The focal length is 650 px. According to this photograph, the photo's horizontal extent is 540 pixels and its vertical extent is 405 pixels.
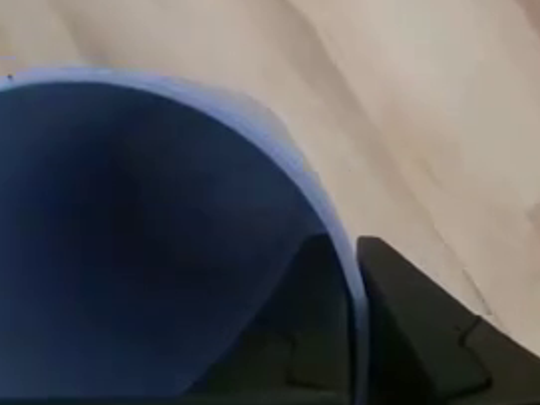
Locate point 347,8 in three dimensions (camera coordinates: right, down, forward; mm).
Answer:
(50, -123, 400)

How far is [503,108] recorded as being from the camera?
0.38 meters

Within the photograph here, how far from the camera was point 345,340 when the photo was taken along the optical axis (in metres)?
0.07

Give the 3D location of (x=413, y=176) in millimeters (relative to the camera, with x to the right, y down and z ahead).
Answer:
(90, -17, 399)

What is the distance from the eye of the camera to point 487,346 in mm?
70

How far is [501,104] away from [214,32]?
19.0cm

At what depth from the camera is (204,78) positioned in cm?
43.1

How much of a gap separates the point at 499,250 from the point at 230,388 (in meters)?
0.36

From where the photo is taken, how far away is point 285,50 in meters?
0.41

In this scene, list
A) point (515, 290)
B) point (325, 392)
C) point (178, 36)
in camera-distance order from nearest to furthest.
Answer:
1. point (325, 392)
2. point (515, 290)
3. point (178, 36)

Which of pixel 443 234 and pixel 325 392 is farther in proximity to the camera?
pixel 443 234

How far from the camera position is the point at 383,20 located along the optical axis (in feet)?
1.29

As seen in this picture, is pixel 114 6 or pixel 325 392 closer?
pixel 325 392

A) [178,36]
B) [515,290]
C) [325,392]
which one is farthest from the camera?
[178,36]

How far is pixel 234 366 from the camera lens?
2.60 inches

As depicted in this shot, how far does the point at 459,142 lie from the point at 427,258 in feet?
0.24

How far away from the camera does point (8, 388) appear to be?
0.436 ft

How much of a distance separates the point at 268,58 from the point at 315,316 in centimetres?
35.7

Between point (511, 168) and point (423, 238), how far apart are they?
0.07m

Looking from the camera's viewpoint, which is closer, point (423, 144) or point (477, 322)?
point (477, 322)

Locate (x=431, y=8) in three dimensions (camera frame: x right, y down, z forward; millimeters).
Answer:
(100, -119, 386)

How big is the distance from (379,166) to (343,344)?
34.1 centimetres

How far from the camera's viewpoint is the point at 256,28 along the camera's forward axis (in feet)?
1.37
